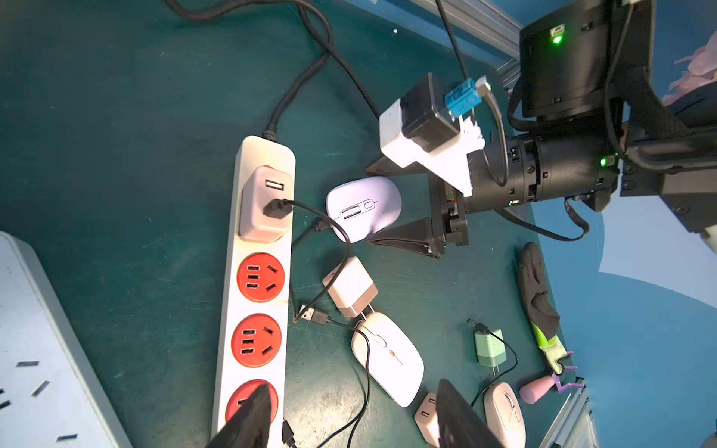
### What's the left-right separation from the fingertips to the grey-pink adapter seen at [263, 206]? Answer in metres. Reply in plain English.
To line the gripper up with the grey-pink adapter seen at [263, 206], it needs to move 0.058 metres left.

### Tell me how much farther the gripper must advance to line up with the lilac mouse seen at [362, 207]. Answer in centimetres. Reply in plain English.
Along where the gripper points, the separation between its tips and the lilac mouse seen at [362, 207] is 18.8 centimetres.

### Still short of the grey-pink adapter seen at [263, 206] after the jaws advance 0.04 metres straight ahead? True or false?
True

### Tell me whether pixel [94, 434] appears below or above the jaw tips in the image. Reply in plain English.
Pixel [94, 434] appears below the jaw tips in the image.

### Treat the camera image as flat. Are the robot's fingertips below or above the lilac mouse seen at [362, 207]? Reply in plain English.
The robot's fingertips appear below the lilac mouse seen at [362, 207] in the camera image.

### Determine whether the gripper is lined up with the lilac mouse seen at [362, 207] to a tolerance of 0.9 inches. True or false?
True

